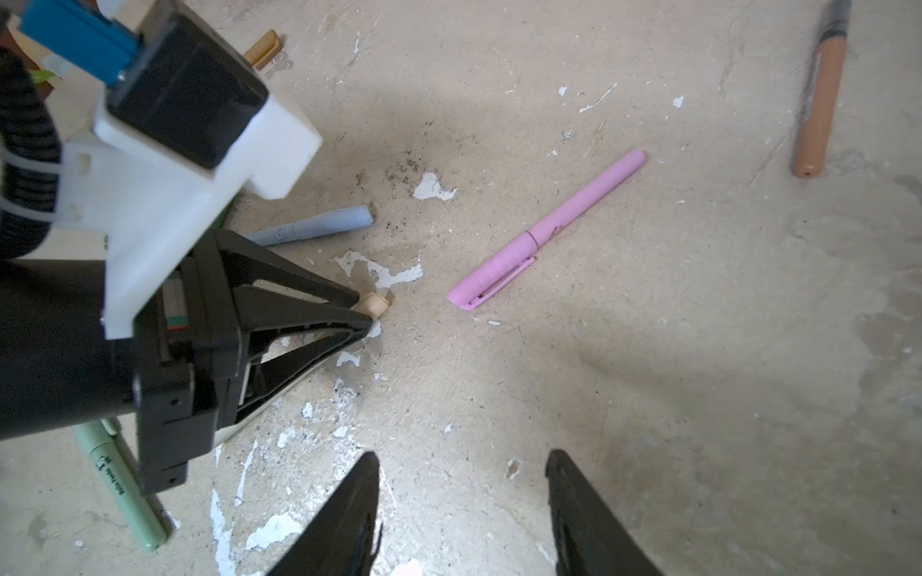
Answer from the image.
Q1. Distance from the end of the fingers to the brown pen at (831,49), please.
A. 282 mm
B. 510 mm
A1. A

Q2. What's the spacing between the jaw tips and the light green pen at (97,445)?
A. 173 mm
B. 274 mm
A2. B

